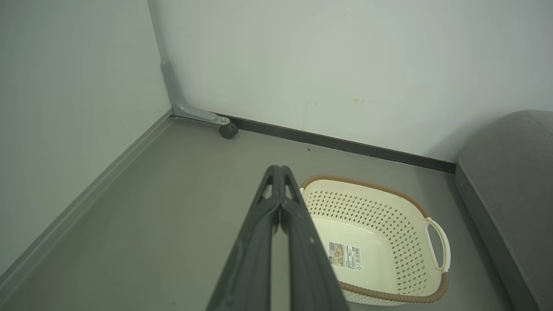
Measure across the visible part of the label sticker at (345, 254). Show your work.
Physical size ≈ 5.4 cm
Opposite edges: (343, 267), (347, 245)
Size in the image = √((347 - 343)² + (267 - 245)²) = 22 px
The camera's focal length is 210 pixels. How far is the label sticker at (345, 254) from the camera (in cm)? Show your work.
Distance = focal length · physical size / size in the image = 210 · 5.4 / 22 = 51.5 cm
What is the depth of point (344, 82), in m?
0.621
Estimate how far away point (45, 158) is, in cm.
37.8
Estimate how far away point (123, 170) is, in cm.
60.1
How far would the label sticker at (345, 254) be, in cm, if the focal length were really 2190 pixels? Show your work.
Distance = focal length · physical size / size in the image = 2190 · 5.4 / 22 = 537.5 cm
